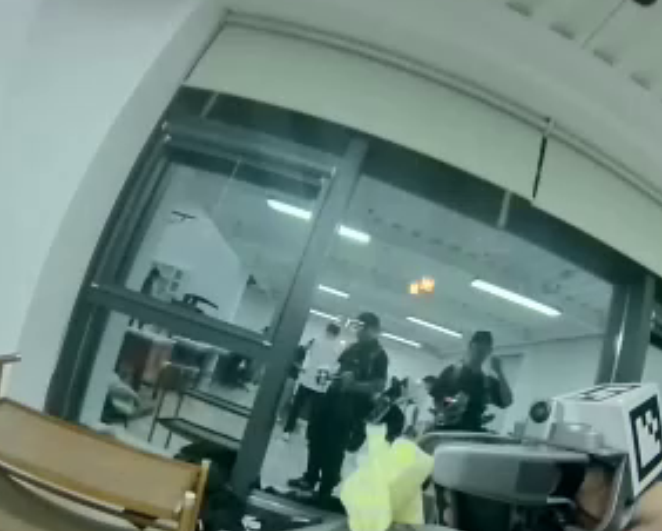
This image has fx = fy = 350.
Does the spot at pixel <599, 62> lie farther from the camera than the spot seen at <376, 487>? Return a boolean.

true

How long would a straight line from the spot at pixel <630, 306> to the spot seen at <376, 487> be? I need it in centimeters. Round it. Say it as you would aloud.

two hundred sixteen centimetres

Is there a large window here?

Yes, there is.

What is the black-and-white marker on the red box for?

The box with the black-and-white marker is white, not red, and the photo doesn't show what the marker is for.

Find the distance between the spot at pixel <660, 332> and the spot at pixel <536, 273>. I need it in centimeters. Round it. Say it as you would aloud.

seventy-eight centimetres

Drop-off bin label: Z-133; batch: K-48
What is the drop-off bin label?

The drop-off bin label is Z-133.

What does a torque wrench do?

A torque wrench tightens a fastener to a set amount of torque.

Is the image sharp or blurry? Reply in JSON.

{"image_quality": "blurry"}

